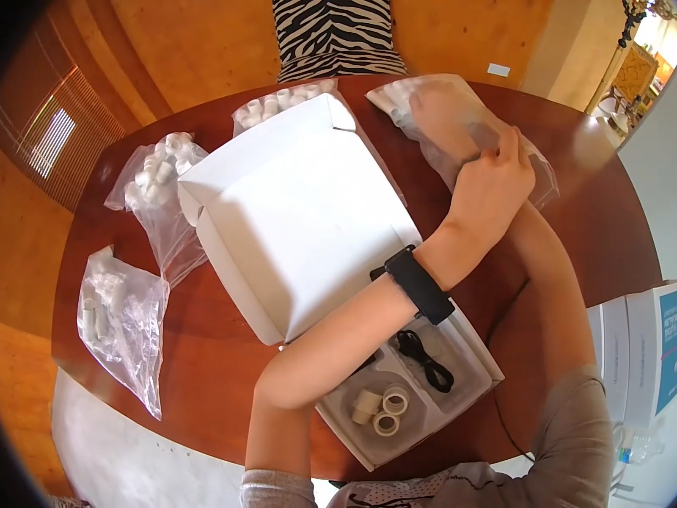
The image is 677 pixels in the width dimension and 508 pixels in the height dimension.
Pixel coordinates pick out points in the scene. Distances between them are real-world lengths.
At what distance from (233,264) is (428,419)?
260mm

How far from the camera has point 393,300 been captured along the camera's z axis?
0.628ft

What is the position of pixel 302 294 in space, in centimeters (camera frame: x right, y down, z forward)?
(-3.7, 4.2, 26.8)

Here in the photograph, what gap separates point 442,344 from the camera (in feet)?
0.94

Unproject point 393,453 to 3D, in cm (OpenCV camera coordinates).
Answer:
(5.2, 21.0, 21.0)

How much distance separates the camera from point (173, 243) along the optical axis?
0.32 m

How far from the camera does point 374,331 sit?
0.20m

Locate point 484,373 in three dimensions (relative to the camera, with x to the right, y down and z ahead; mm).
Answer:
(153, 129, 224)

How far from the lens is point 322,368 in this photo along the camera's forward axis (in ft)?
0.64

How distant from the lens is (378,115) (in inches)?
17.20

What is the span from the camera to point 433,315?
18.2 centimetres

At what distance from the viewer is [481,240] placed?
18.3 cm

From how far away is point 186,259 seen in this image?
0.37 m
